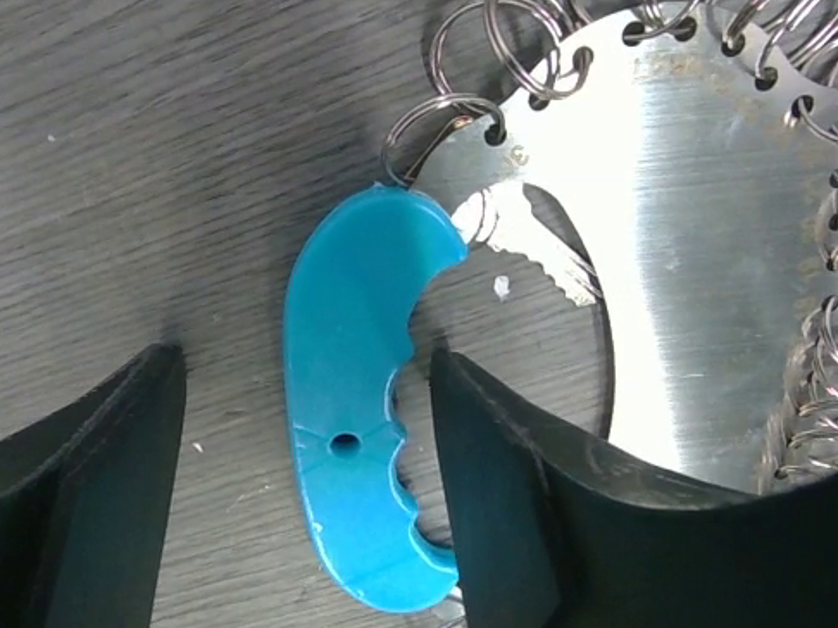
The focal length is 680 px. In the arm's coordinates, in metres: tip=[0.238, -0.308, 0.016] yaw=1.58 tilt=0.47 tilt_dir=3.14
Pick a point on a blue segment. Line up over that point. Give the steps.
Blue segment: at (364, 268)
Where the gripper would land: (306, 362)
Offset right in the image ≈ 0.011 m
Offset up in the image ≈ 0.026 m
Image right, in the arm's axes = (cos(yaw), sin(yaw)) = (cos(1.58), sin(1.58)) = (-0.009, 1.000)
Image up, in the arm's axes = (-sin(yaw), cos(yaw)) = (-1.000, -0.009)
Move = offset right × image right + offset up × image up = 0.011 × (-0.009, 1.000) + 0.026 × (-1.000, -0.009) = (-0.026, 0.011) m
Goal = tip + move = (0.238, -0.308) + (-0.026, 0.011) = (0.212, -0.297) m
Distance to move = √((-0.026)² + 0.011²) = 0.028 m
Lined up before the move (within 0.02 m)? 0.028 ≥ 0.02, so no
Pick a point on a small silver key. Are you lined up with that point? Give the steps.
Small silver key: at (495, 219)
Where the gripper would land: (306, 362)
Offset right in the image ≈ 0.037 m
Offset up in the image ≈ 0.033 m
Image right, in the arm's axes = (cos(yaw), sin(yaw)) = (cos(1.58), sin(1.58)) = (-0.009, 1.000)
Image up, in the arm's axes = (-sin(yaw), cos(yaw)) = (-1.000, -0.009)
Move = offset right × image right + offset up × image up = 0.037 × (-0.009, 1.000) + 0.033 × (-1.000, -0.009) = (-0.033, 0.037) m
Goal = tip + move = (0.238, -0.308) + (-0.033, 0.037) = (0.205, -0.271) m
Distance to move = √((-0.033)² + 0.037²) = 0.050 m
Lined up (within 0.02 m)? 0.050 ≥ 0.02, so no
